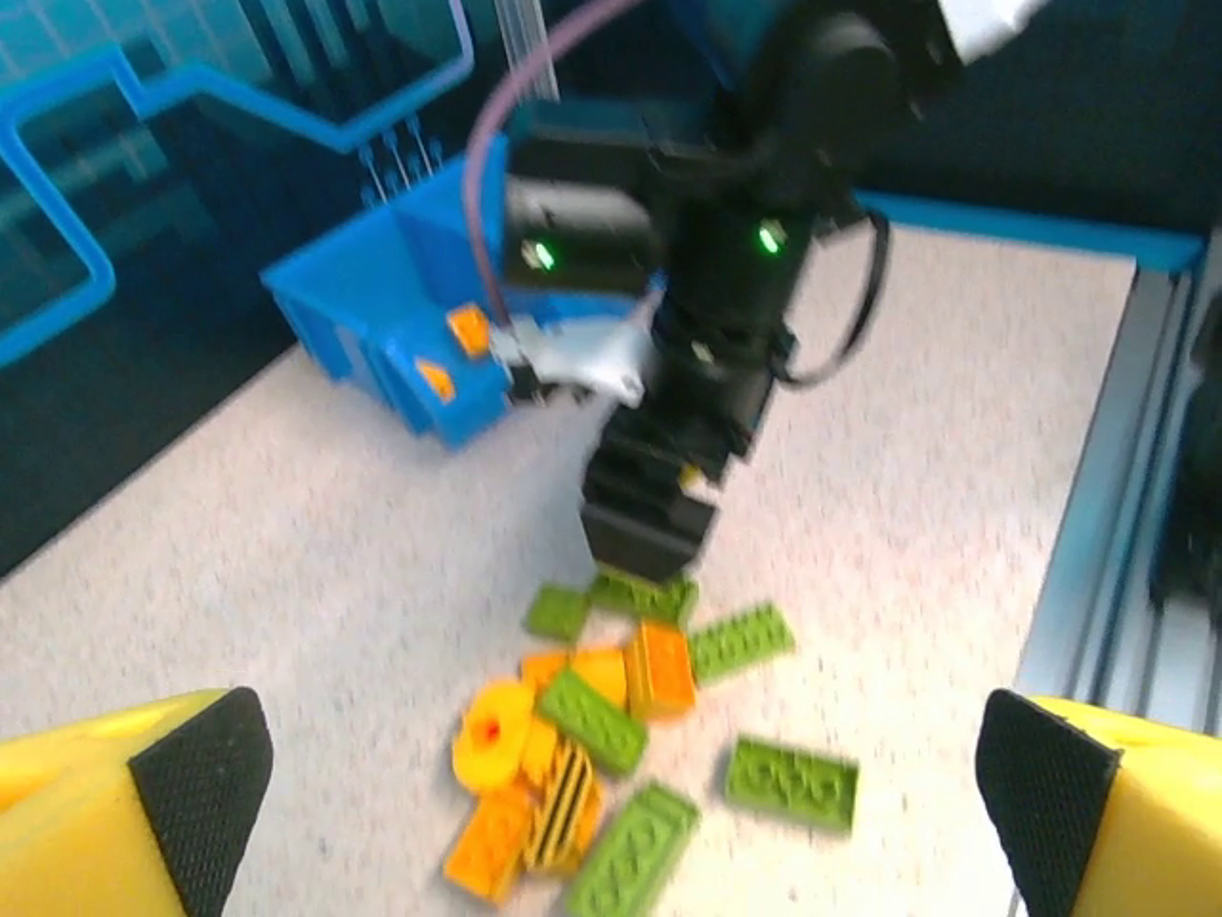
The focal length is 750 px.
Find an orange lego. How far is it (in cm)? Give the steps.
Pixel: (655, 658)
Edges: (655, 622), (663, 718)
Span in the image = sqrt((663 - 655)**2 + (718 - 622)**2) = 96 px
Physical span ~ 5.5 cm
Distance from the camera = focal length * physical span / span in the image = 750 * 5.5 / 96 = 43.0 cm
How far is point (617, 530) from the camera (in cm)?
34.3
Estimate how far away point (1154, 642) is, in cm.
41.5
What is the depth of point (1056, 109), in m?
0.652
